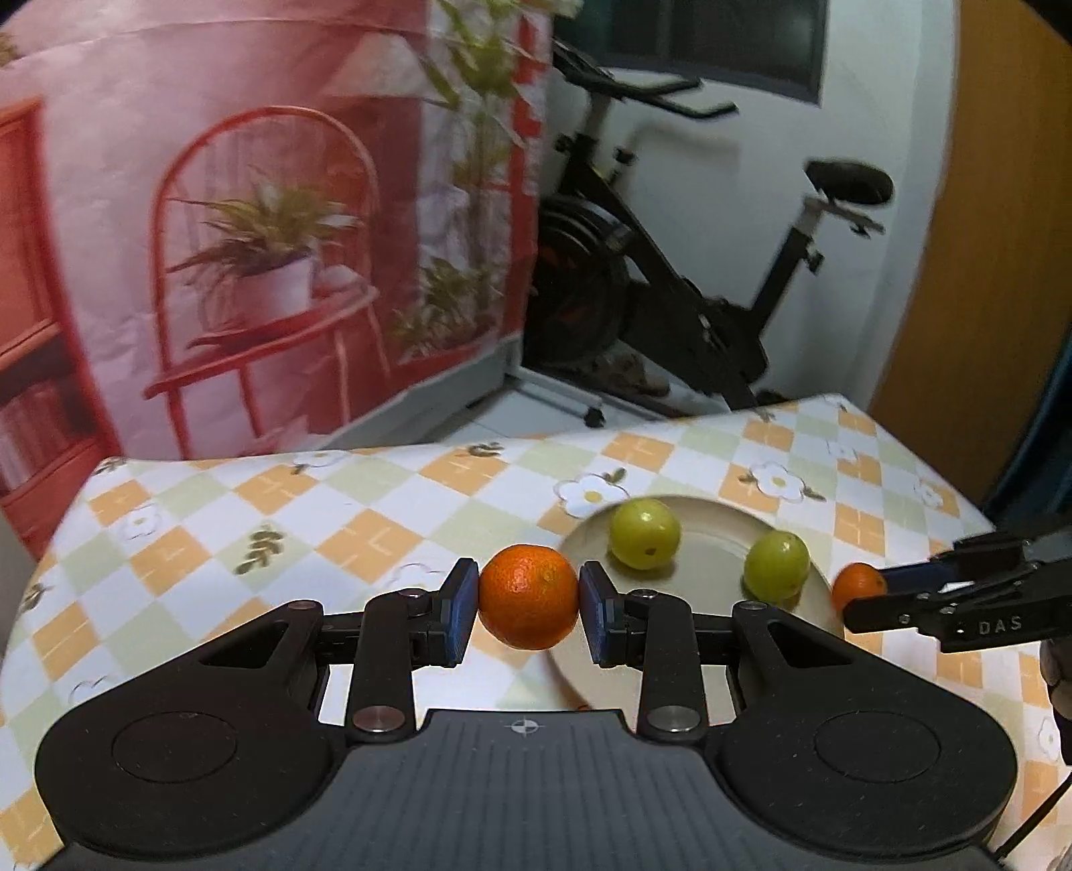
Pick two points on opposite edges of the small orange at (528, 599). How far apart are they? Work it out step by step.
Real size ~ 3.4 cm
Endpoints: (528, 544), (528, 649)
Size in pixels = 649 - 544 = 105 px
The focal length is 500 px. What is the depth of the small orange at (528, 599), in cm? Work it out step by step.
Depth = focal length * real size / size in pixels = 500 * 3.4 / 105 = 16.2 cm
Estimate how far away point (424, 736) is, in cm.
5.7
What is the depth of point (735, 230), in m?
1.225
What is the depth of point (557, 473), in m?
0.416
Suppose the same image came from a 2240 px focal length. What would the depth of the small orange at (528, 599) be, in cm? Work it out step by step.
Depth = focal length * real size / size in pixels = 2240 * 3.4 / 105 = 72.5 cm
